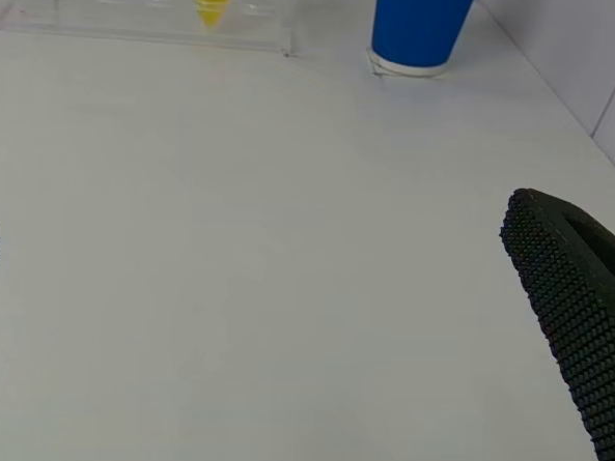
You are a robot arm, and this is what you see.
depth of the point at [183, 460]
23.3 centimetres.
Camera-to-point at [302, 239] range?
34.5 centimetres.
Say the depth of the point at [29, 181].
34.5 centimetres.
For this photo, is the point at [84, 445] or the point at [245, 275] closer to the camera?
The point at [84, 445].
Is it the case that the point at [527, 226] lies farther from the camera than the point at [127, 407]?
Nope.
